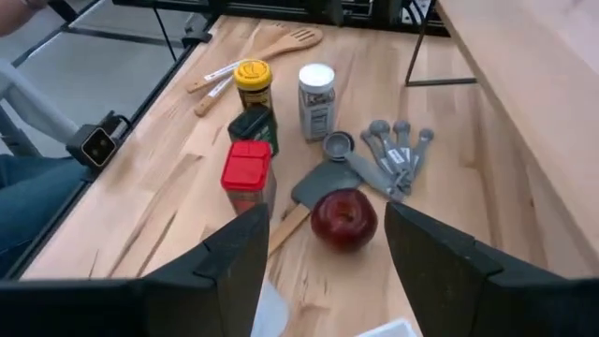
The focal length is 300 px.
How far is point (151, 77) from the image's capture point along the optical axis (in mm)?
1751

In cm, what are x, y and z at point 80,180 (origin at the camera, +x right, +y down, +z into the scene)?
(-31.2, 1.5, 42.9)

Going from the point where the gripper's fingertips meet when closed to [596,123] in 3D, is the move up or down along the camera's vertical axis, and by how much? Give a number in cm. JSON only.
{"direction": "up", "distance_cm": 5.9}

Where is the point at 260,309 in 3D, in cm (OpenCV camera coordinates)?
(-3.9, 14.4, 31.2)

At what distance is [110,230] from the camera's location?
0.373m

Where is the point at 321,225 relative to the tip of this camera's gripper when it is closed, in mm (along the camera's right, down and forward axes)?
(13, 37, 200)

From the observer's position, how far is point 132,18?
212.1cm

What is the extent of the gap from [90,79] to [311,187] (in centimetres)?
193.0

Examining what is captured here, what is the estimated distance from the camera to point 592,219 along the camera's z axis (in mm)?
208

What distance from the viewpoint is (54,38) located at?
6.643 feet

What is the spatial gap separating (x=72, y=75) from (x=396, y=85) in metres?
2.031

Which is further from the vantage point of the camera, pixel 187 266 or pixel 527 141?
pixel 527 141

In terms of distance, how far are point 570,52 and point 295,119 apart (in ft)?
1.111

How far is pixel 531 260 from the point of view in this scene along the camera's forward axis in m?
0.331

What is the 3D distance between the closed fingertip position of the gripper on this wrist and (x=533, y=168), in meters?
0.225

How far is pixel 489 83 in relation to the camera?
294 millimetres

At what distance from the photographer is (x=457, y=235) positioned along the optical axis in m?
0.079

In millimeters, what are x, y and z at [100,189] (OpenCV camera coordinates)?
(-272, 27, 414)

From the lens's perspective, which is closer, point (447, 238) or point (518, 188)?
point (447, 238)

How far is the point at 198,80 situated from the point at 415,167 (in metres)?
0.376

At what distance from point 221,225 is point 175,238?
5.6cm

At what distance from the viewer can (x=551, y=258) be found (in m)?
0.331

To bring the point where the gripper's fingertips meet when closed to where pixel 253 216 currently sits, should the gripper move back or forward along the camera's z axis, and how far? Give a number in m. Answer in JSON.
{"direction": "back", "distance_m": 0.018}

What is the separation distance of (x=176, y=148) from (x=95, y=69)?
70.97 inches

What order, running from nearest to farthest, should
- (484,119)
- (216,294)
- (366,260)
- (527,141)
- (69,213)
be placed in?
(216,294), (527,141), (366,260), (69,213), (484,119)

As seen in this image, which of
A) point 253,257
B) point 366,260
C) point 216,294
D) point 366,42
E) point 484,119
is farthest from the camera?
point 366,42

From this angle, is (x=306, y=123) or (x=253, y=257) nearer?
(x=253, y=257)
